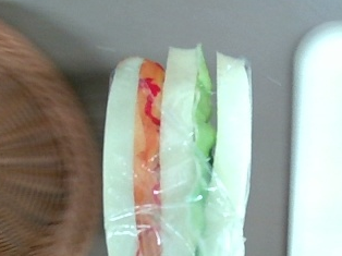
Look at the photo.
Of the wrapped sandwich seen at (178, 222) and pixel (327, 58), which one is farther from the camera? Looks like pixel (327, 58).
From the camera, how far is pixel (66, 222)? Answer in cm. Around 39.8 cm.
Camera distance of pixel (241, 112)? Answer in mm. That's 136 mm.
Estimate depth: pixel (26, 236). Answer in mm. 419 mm from the camera.
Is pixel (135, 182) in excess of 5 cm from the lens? yes
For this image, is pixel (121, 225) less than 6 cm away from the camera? no
